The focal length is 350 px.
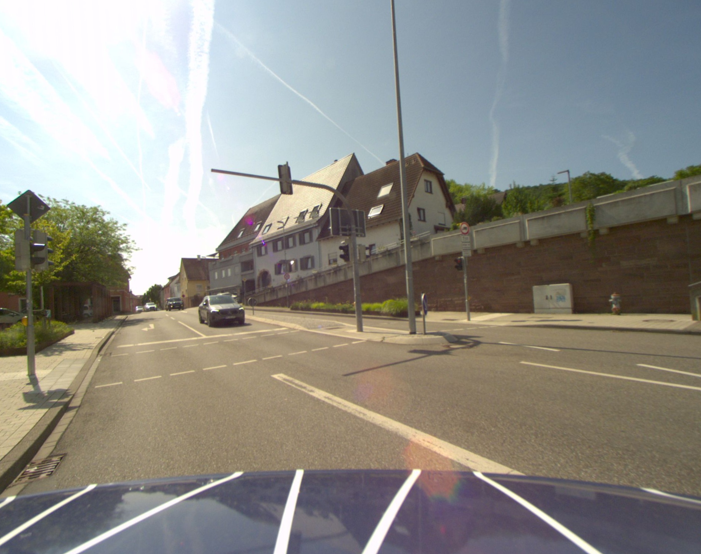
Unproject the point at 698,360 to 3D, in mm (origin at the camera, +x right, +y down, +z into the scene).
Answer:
(6243, 1573, 7279)

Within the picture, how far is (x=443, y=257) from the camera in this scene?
21.6 metres

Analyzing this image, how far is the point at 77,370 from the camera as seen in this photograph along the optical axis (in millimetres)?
7702

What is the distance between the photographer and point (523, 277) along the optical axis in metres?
18.4

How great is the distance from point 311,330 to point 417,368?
24.1 feet

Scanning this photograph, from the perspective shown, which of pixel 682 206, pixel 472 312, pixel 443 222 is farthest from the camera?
pixel 443 222

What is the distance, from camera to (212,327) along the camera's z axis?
16429 mm

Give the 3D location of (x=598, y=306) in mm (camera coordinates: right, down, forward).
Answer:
(10201, 1308, 16271)

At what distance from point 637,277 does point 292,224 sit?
28.7m

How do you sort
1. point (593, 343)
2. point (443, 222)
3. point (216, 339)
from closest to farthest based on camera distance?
point (593, 343), point (216, 339), point (443, 222)

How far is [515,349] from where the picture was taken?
8.83m

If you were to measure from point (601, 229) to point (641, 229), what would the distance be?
119 centimetres

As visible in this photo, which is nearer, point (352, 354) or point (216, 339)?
point (352, 354)

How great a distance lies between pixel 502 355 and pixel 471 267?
42.3 ft

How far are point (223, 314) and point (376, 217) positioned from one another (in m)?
18.7

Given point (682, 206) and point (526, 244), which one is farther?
point (526, 244)

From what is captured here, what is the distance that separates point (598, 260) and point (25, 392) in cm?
1980

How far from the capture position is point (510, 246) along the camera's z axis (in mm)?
18809

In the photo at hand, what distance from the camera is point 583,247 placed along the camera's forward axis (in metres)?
16.7

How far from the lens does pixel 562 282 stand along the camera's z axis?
17.2 meters

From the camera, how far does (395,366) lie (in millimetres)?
7245

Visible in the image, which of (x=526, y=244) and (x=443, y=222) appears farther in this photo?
(x=443, y=222)

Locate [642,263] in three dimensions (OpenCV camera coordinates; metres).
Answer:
(11.11, -0.44, 15.36)
